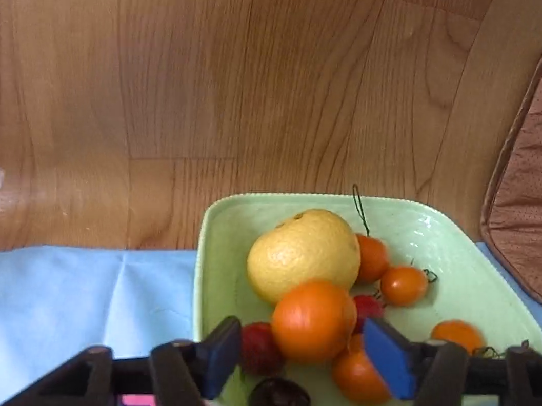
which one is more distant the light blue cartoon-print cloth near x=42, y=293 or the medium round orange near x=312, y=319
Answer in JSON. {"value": "light blue cartoon-print cloth"}
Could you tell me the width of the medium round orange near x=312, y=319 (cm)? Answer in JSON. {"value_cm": 3.6}
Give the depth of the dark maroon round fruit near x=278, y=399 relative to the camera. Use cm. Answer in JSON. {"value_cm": 15.6}
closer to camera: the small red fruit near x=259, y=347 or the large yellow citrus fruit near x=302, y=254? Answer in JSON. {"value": "small red fruit"}
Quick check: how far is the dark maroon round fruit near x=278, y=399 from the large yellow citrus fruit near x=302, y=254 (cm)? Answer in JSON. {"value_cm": 7.7}
